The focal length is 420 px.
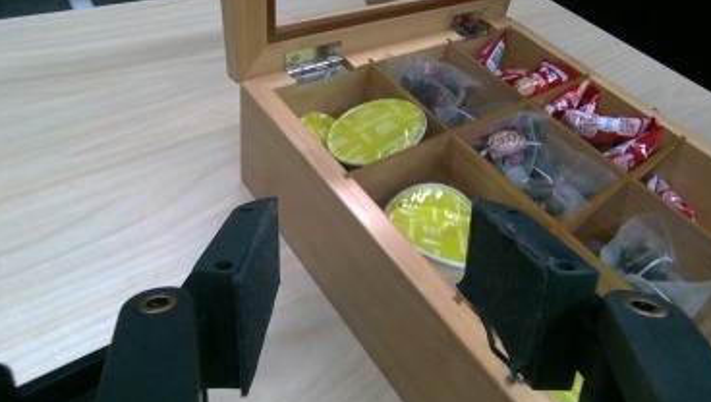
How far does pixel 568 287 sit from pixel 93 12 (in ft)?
1.42

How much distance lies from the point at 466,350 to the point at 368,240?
0.06 metres

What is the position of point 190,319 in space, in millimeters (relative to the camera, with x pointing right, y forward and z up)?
(-25, 62, -18)

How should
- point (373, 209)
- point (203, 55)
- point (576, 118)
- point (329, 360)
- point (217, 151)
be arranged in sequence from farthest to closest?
point (203, 55)
point (217, 151)
point (576, 118)
point (329, 360)
point (373, 209)

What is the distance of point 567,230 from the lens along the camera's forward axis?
192 millimetres

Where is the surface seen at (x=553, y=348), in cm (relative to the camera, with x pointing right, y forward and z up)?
(3.6, 7.7, -2.7)

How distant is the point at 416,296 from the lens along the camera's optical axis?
6.26 inches

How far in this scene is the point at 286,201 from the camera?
8.79 inches

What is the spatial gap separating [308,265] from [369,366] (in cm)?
6.2

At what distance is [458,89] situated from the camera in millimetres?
275

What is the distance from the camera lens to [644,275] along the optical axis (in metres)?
0.21

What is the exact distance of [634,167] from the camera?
24.7 centimetres

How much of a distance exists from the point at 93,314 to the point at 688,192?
1.140 ft

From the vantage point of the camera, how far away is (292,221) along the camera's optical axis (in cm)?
22.9

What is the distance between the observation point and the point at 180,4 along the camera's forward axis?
397 mm

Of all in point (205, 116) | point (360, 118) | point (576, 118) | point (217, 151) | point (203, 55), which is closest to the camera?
point (360, 118)

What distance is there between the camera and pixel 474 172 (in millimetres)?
217

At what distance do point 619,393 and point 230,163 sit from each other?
0.826 feet

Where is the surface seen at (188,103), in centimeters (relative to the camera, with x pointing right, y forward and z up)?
(-12.4, 30.8, 7.2)

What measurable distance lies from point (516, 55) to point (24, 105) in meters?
0.35

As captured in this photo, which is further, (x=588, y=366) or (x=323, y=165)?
(x=323, y=165)

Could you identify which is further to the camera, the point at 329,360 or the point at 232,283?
the point at 329,360

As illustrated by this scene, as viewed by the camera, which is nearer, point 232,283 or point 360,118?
point 232,283
